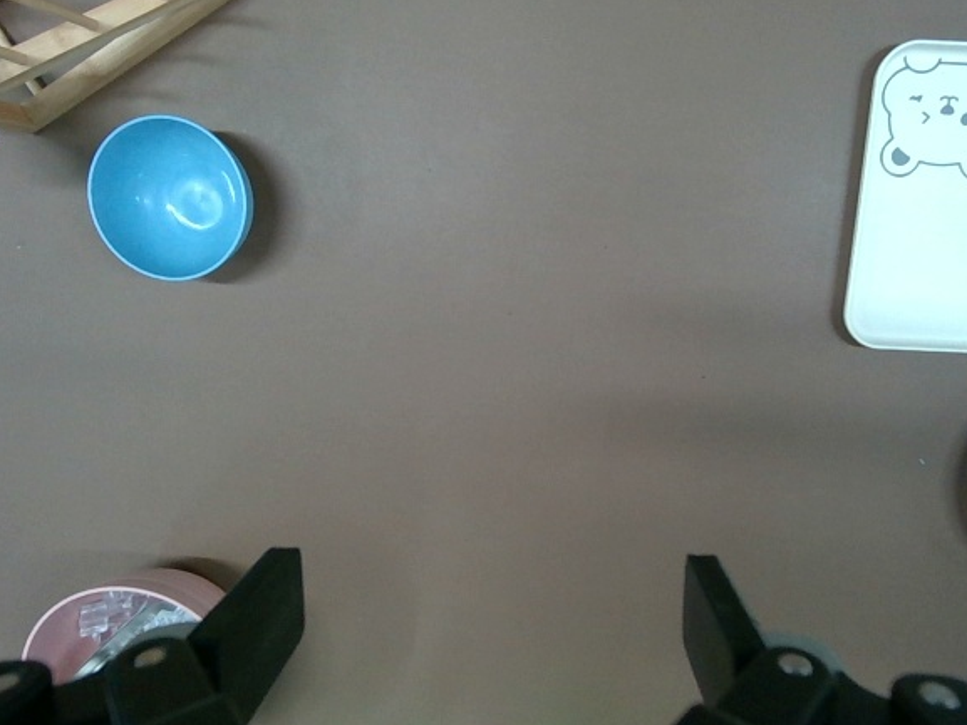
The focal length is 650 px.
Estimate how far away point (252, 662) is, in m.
0.125
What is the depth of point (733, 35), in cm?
55.9
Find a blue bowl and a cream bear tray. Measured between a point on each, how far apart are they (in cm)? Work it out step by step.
Blue bowl: pixel (170, 196), depth ~ 57.3 cm
Cream bear tray: pixel (959, 230), depth ~ 58.1 cm
Offset across the image ~ 70.7 cm
Depth offset = 58.1 - 57.3 = 0.8 cm
Straight-line distance = sqrt(offset across the image**2 + depth offset**2) = sqrt(70.7**2 + 0.8**2) = 70.7 cm
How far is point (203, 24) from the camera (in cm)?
56.4
